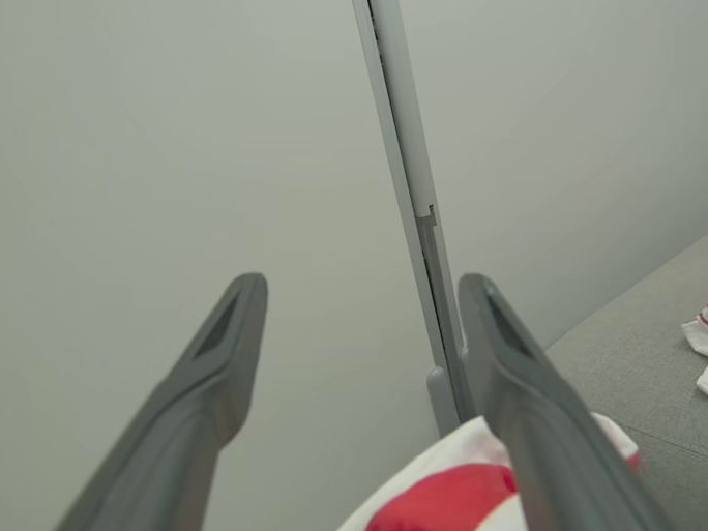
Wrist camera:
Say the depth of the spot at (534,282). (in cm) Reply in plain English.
Roughly 96.0 centimetres from the viewpoint.
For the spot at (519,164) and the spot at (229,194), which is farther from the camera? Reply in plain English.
It would be the spot at (519,164).
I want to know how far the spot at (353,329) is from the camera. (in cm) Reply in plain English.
Depth: 73.8 centimetres.
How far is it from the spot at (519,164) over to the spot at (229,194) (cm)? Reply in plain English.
Approximately 53.6 centimetres.
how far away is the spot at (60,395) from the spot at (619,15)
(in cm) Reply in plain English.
Close to 117.4 centimetres.
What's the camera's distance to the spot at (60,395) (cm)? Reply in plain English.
It's 53.9 centimetres away.
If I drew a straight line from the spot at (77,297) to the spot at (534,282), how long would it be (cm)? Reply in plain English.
Best guess: 76.5 centimetres.
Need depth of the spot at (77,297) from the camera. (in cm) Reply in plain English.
Roughly 53.7 centimetres.
